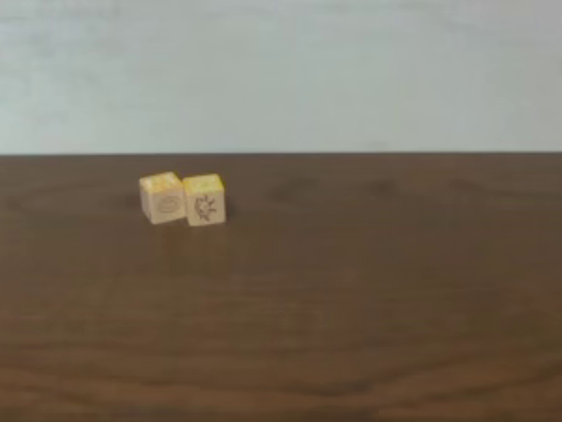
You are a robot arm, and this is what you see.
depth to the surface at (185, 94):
23.1in
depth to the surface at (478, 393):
13.1in
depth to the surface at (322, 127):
23.8in
